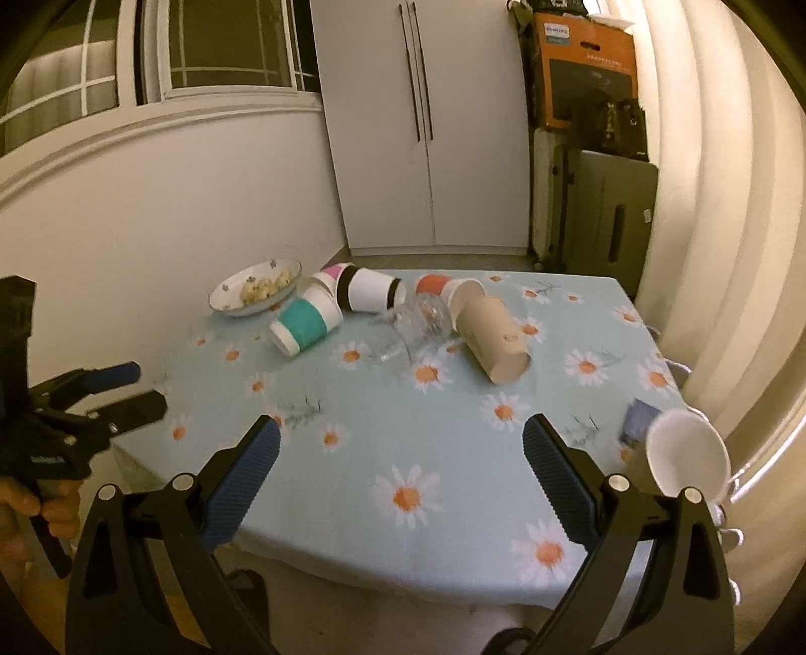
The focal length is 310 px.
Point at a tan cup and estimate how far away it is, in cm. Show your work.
Position in the image: (485, 324)
Edge pixels: (470, 300), (520, 376)
Span in pixels = √((520 - 470)² + (376 - 300)²) = 91 px
Real span ≈ 10.6 cm
Depth = focal length · real span / span in pixels = 310 · 10.6 / 91 = 36.1 cm
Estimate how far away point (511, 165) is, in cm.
126.9
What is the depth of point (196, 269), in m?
0.77
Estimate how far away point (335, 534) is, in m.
0.22
